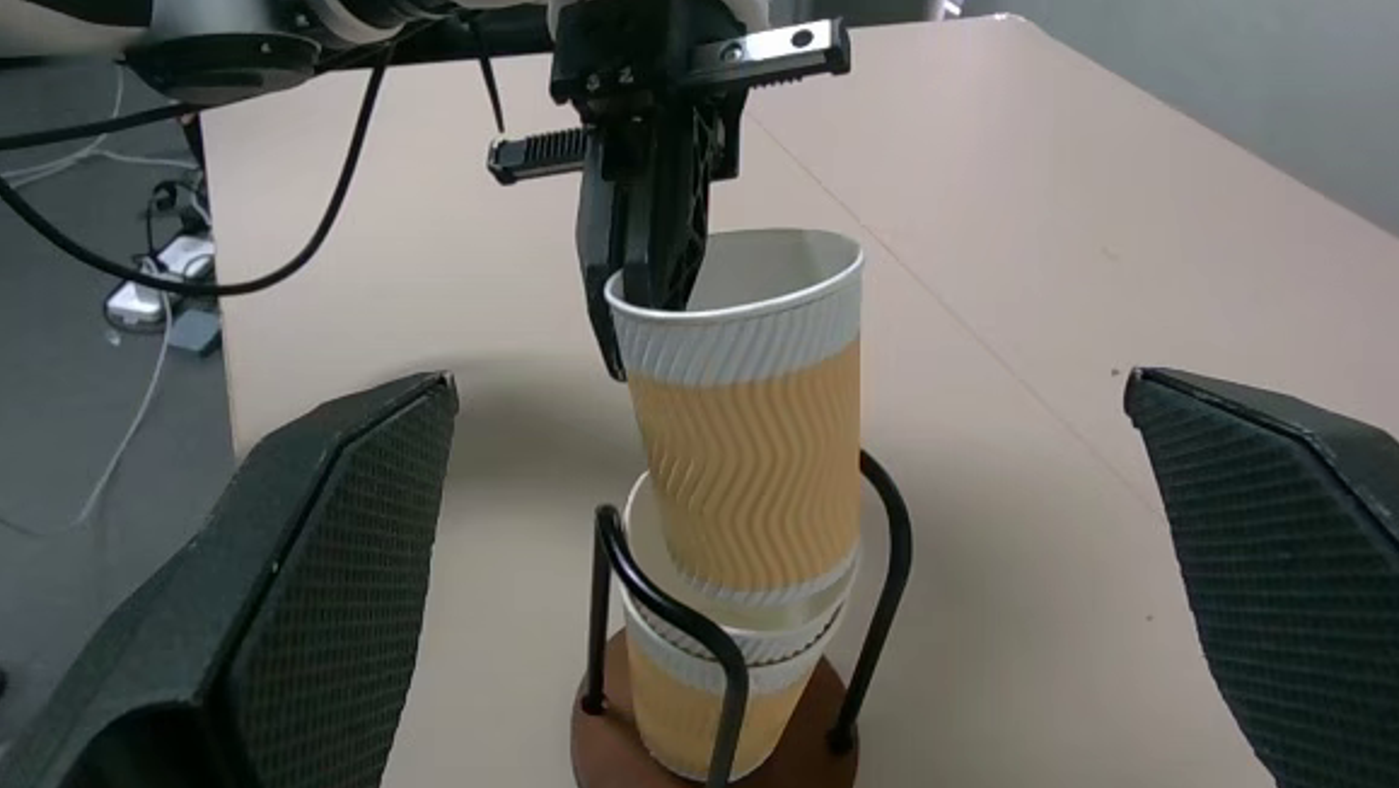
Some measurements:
Roughly how long would you say the paper cup @ [745, 380] is?
0.106 metres
What's the minimum gripper opening that fits around the paper cup @ [745, 380]?
0.056 metres
Report the point-to-point distance between the paper cup @ [745, 380] and the holder @ [854, 699].
0.144 metres
How much distance separates the camera from the paper cup @ [745, 380]?
0.221 metres
